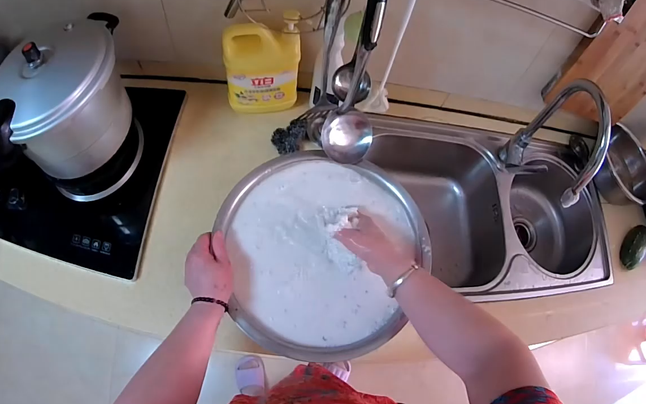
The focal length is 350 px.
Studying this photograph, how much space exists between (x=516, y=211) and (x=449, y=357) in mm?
721

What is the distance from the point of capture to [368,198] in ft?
1.957

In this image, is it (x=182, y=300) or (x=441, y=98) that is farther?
(x=441, y=98)

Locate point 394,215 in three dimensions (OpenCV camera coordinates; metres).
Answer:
(0.122, 0.025, 0.587)

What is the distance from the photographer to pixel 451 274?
856mm

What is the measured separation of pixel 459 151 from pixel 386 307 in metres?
0.477

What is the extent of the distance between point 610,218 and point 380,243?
79.9 cm

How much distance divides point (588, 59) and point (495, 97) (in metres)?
0.269

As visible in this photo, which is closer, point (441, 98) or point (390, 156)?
point (441, 98)

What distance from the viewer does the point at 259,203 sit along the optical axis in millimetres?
564

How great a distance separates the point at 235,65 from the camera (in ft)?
1.966

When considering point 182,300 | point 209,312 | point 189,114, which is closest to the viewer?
point 209,312

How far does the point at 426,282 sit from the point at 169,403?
0.343 m

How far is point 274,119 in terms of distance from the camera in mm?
741

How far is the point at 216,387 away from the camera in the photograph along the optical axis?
1.146 meters

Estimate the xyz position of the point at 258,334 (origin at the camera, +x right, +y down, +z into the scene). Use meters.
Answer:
(-0.090, 0.197, 0.482)

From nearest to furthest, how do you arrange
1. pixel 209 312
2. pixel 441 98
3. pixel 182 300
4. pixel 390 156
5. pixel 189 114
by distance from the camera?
pixel 209 312
pixel 182 300
pixel 189 114
pixel 441 98
pixel 390 156

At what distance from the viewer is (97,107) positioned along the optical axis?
0.454 m

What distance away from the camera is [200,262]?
467mm

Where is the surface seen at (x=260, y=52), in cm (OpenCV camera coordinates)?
(-11.1, -27.0, 58.5)

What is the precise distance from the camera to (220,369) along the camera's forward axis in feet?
3.937

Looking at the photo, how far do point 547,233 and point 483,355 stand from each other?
2.480 feet

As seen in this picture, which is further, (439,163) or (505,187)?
(439,163)
